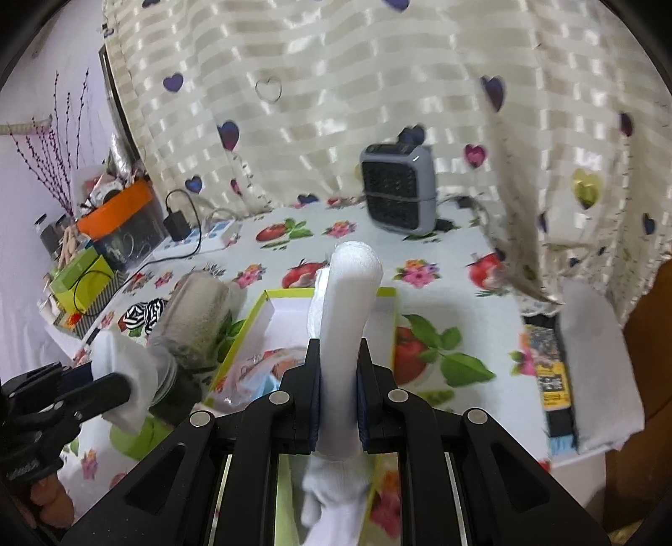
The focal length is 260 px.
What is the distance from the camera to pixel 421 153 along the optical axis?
0.285m

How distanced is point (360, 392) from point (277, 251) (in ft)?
1.193

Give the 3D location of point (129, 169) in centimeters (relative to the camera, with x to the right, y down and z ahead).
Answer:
(-59.7, -32.7, 52.3)

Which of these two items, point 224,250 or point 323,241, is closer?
point 323,241

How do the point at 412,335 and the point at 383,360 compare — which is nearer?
the point at 383,360

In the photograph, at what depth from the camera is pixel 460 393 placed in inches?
7.18

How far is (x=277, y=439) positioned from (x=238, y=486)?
0.024 meters

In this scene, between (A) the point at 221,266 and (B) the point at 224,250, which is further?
(B) the point at 224,250

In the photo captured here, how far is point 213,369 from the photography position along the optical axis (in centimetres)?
26.0

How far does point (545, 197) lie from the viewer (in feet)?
0.938

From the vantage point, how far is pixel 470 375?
7.54 inches

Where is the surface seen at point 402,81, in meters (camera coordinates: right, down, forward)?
(0.114, -0.339, 0.328)

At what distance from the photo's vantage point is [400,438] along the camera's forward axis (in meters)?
0.067

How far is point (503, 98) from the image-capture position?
256mm

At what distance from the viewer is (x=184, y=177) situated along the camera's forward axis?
525 millimetres

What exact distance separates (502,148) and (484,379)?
0.382m

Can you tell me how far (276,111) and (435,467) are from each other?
51.5 centimetres
